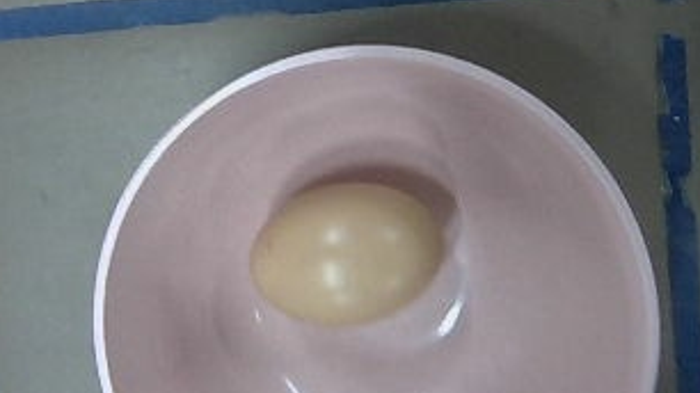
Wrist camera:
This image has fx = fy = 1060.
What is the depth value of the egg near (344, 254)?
about 309 millimeters
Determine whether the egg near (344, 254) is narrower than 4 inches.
yes
